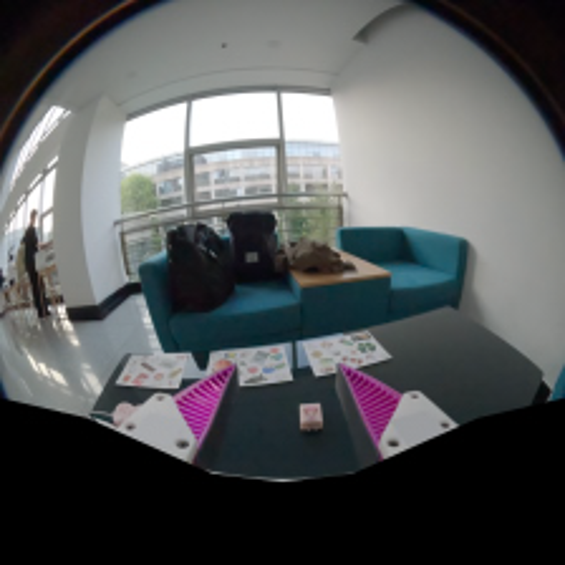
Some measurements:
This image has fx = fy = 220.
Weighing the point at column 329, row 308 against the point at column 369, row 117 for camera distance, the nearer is the point at column 329, row 308.
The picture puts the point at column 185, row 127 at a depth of 7.4 feet.
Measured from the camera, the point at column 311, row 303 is 3.0 feet away.
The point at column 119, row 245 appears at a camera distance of 8.1 feet.
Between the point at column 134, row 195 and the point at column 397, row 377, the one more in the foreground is the point at column 397, row 377.
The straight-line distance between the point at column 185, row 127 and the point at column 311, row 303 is 9.8 feet.
